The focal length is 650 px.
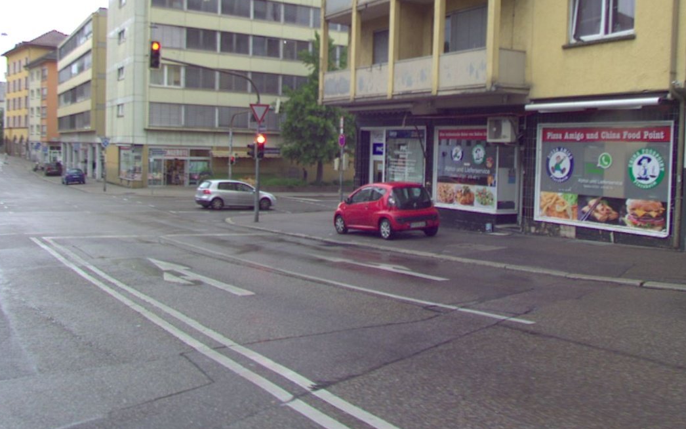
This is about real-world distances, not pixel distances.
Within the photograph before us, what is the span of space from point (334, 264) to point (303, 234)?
7395 mm

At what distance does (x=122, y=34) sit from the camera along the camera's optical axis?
53.6m

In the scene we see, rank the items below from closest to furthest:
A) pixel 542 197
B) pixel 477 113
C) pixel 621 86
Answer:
pixel 621 86 → pixel 542 197 → pixel 477 113

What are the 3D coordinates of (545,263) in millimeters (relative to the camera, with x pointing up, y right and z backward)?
(-888, 3818, -12507)

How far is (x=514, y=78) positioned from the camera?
1615 cm

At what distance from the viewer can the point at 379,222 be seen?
17.3 metres

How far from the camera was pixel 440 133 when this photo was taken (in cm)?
1990

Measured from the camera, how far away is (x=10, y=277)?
1065 centimetres

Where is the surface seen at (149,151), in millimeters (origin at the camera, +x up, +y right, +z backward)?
(4857, -15136, -50891)

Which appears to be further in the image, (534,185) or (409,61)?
(409,61)

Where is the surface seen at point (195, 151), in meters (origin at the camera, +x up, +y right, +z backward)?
(5.02, -11.92, -52.67)

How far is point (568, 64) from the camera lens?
1525cm

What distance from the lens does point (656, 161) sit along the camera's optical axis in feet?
45.9

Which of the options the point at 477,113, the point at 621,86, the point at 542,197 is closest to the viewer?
the point at 621,86

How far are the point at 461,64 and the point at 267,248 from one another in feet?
22.1

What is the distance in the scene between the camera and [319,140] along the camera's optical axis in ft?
167

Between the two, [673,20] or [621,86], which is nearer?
[673,20]

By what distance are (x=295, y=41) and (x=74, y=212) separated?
30.7 metres

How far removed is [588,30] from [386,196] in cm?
629

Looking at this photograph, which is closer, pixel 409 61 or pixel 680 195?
pixel 680 195

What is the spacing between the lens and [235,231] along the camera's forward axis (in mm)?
21395

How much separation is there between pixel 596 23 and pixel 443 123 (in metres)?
5.63

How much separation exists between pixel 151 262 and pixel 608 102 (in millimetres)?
10089
